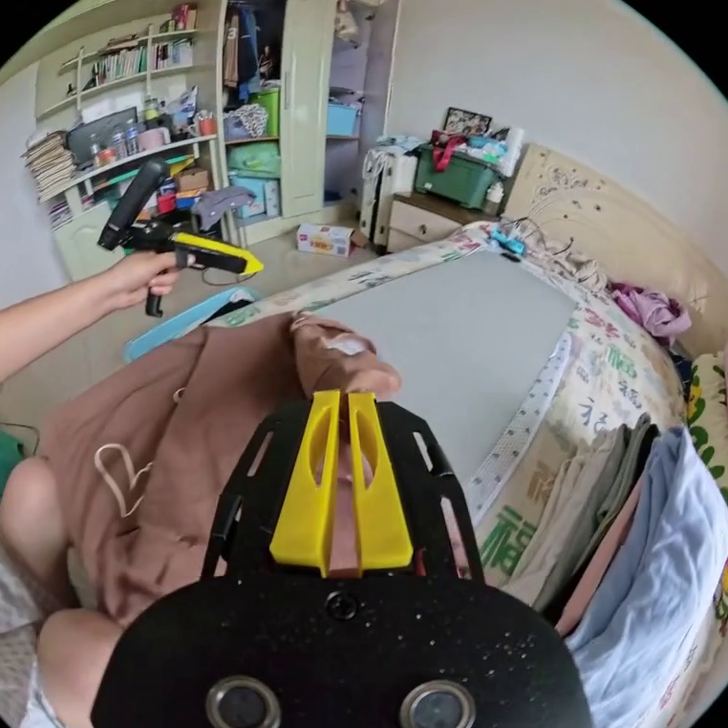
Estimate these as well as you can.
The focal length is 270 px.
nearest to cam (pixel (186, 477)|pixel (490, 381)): pixel (186, 477)
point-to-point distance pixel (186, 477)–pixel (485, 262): 1.290 m
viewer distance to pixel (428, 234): 1.703 m
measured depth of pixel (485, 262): 1.110 m
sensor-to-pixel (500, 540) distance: 0.337 m
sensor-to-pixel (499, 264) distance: 1.134 m
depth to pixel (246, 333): 0.528 m
